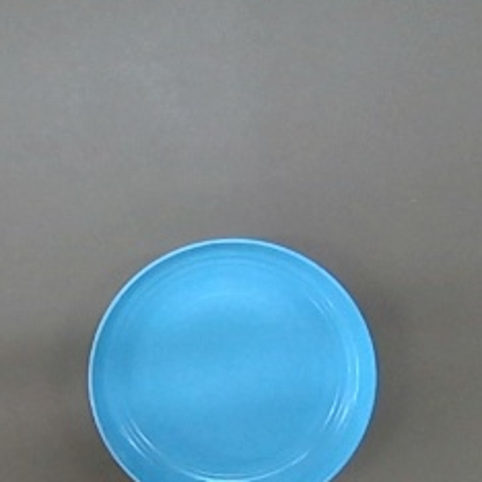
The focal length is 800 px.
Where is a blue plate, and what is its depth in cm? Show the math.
Pixel: (231, 375)
Edge pixels: (133, 278), (331, 476)
Apparent size = √((331 - 133)² + (476 - 278)²) = 280 px
Actual size ≈ 19.5 cm
Distance from the camera = focal length · actual size / apparent size = 800 · 19.5 / 280 = 55.7 cm
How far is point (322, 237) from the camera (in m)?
0.561
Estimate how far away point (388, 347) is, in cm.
56.8
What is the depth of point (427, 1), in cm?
54.0
